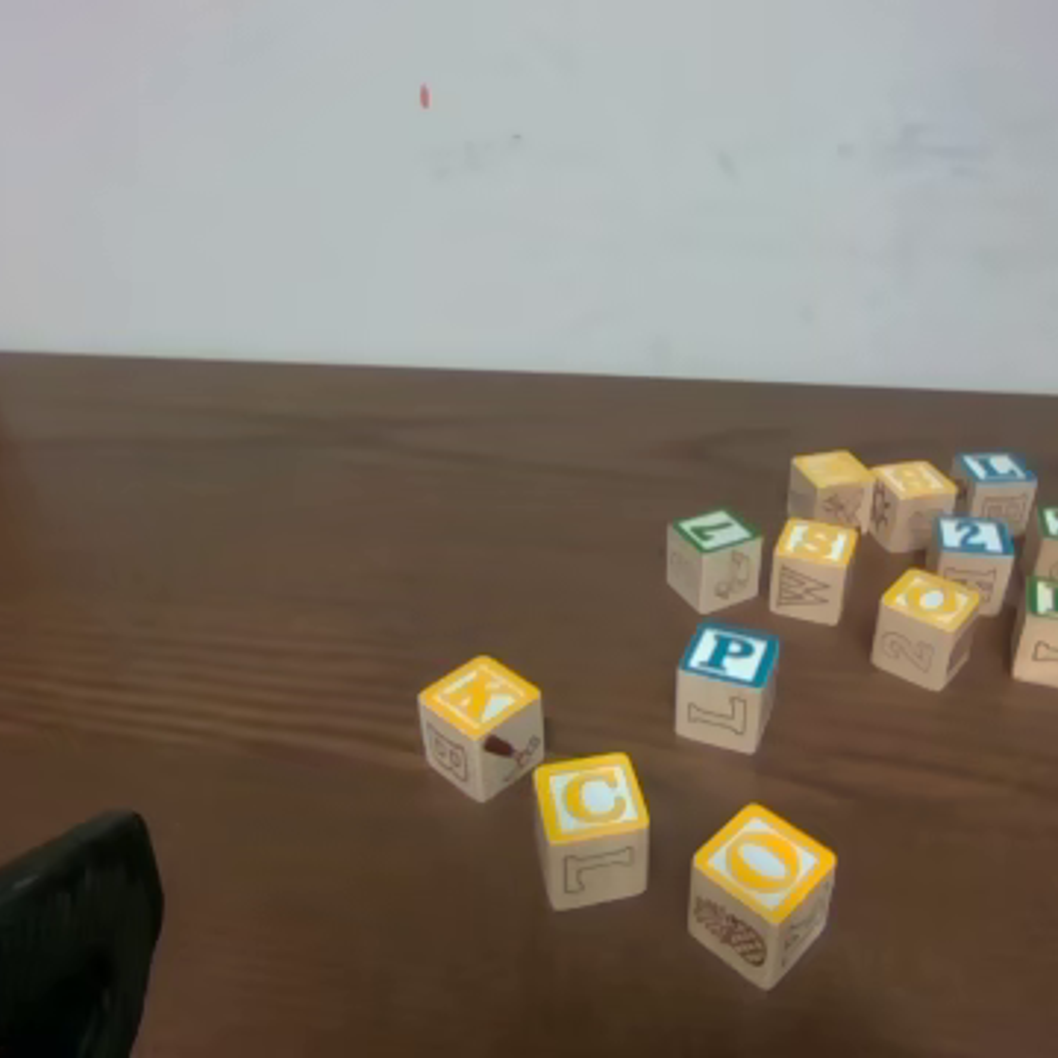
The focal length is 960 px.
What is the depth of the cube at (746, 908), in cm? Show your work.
True span: about 4.0 cm
Endpoints: (715, 951), (803, 833)
Span in pixels = sqrt((803 - 715)^2 + (951 - 833)^2) = 147 px
Distance = focal length * true span / span in pixels = 960 * 4.0 / 147 = 26.1 cm
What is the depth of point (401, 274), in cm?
61.1
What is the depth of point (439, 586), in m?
0.422
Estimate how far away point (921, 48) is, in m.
0.509
